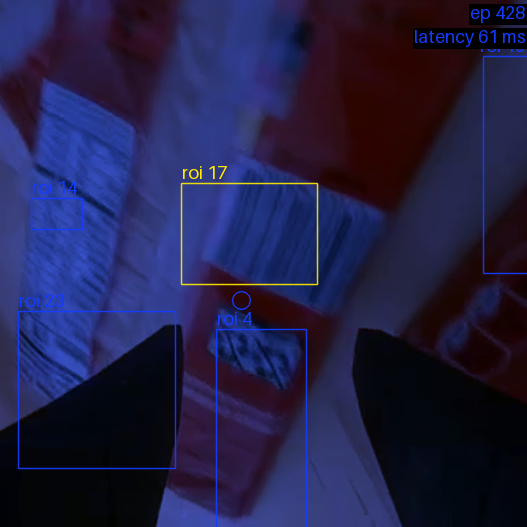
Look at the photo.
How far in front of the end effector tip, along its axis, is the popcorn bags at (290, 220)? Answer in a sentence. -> The remaining forward travel before the fingers are even with the popcorn bags at (290, 220) is 11 mm.
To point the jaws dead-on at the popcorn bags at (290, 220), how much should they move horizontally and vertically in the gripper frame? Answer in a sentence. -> You point straight at the popcorn bags at (290, 220) after moving 3 mm to the right and 28 mm up.
